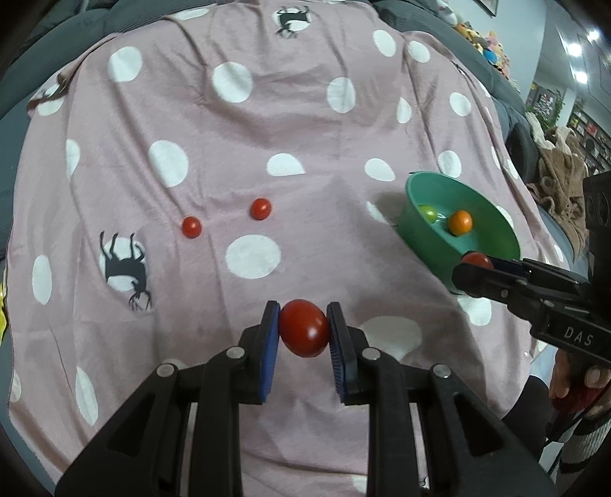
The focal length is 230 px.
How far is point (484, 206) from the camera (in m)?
0.309
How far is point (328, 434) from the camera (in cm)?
13.8
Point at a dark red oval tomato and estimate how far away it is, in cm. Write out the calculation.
Position in the image: (304, 333)
Edge pixels: (304, 299), (304, 358)
Size in the image = 358 - 299 = 59 px
Actual size ≈ 2.8 cm
Distance = focal length × actual size / size in the image = 230 × 2.8 / 59 = 10.9 cm
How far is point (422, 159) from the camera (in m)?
0.470
